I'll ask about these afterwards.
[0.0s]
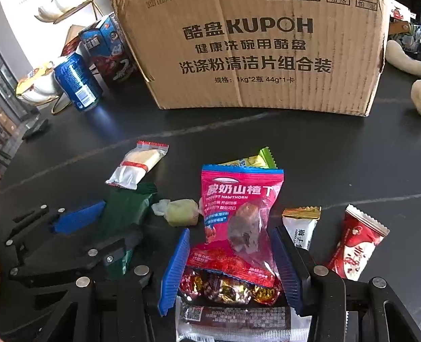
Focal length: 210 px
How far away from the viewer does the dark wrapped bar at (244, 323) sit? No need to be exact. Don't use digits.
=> ninety-two millimetres
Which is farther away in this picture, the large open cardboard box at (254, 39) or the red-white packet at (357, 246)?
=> the large open cardboard box
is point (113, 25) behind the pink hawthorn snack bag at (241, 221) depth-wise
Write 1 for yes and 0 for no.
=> 1
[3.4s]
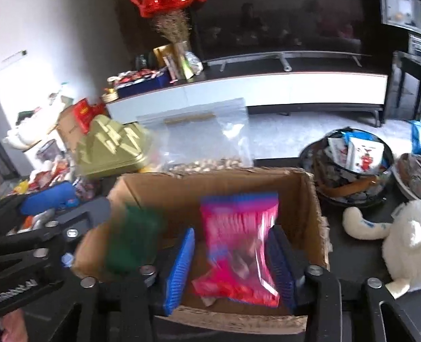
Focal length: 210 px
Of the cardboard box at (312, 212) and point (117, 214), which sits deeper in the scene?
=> point (117, 214)
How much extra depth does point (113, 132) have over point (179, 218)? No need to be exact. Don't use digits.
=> one hundred five millimetres
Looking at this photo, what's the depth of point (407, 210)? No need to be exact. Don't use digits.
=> one hundred eighty-three millimetres
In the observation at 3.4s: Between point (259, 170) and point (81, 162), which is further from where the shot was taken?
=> point (81, 162)
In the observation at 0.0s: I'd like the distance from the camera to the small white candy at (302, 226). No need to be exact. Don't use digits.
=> one hundred twenty millimetres
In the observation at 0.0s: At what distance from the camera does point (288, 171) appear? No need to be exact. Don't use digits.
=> one hundred fifty-five millimetres
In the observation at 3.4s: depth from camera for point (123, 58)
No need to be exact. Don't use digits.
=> two thousand seven hundred seventy-five millimetres
